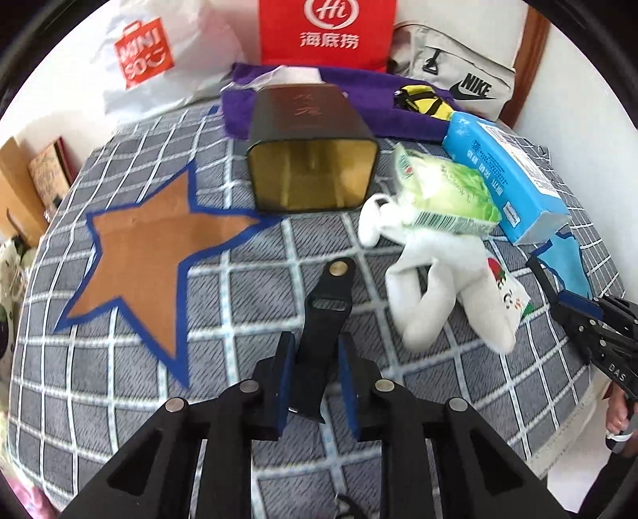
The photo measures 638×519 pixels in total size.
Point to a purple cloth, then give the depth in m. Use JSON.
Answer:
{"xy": [382, 100], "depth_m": 0.302}

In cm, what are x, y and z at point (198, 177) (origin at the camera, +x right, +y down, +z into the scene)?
(-10.4, -8.9, 18.7)

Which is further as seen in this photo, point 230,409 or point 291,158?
point 291,158

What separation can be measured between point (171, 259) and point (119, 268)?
4.8cm

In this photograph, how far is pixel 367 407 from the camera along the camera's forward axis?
0.232 ft

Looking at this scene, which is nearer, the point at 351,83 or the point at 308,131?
the point at 308,131

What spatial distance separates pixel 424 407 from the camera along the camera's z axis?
0.07m

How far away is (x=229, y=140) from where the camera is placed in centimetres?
21.3

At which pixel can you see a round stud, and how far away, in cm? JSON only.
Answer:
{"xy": [338, 269], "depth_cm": 13.9}

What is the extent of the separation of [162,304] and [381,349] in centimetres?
13.2

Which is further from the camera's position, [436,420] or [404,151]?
[404,151]

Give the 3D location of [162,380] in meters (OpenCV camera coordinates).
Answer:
(-0.085, 0.058, 0.109)

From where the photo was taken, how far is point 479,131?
17.9cm

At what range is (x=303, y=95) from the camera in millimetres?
155

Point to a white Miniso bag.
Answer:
(147, 52)

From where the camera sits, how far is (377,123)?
0.22m

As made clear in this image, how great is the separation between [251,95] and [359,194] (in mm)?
154

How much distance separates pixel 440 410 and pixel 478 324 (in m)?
0.08

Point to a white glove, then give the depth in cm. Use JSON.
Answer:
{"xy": [438, 288], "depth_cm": 11.9}

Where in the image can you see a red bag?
[325,31]

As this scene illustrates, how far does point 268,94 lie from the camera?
159 millimetres

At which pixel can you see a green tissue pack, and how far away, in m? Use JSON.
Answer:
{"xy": [446, 191], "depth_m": 0.133}

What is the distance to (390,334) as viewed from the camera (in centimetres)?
13.1
